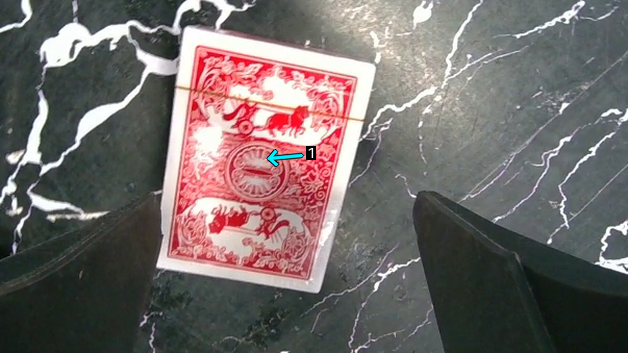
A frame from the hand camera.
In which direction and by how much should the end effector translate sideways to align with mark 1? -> 0.7 centimetres to the left, approximately.
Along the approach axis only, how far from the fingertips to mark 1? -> 1.7 centimetres in the pointing direction.
